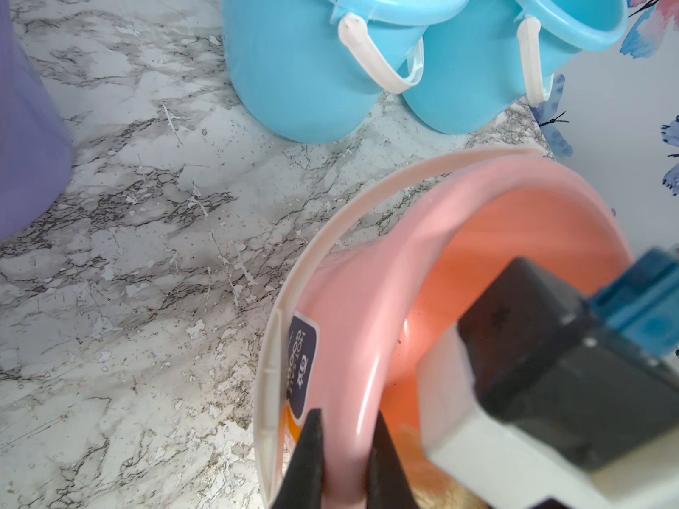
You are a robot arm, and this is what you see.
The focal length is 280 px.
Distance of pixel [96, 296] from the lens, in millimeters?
About 230 mm from the camera.
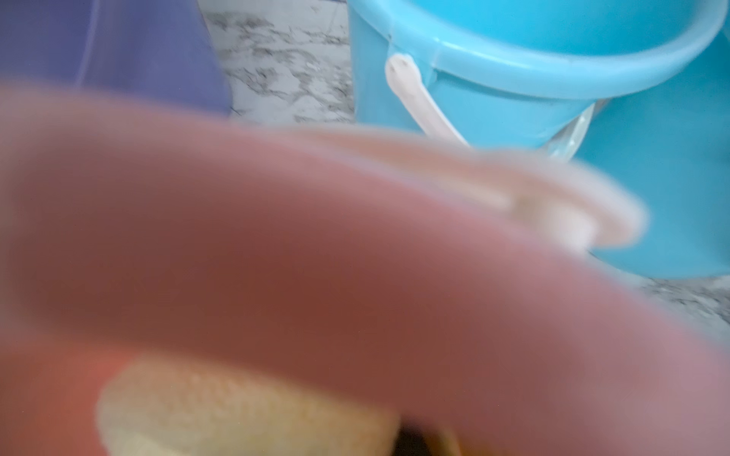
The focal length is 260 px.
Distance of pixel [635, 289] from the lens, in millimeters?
About 249 mm from the camera.
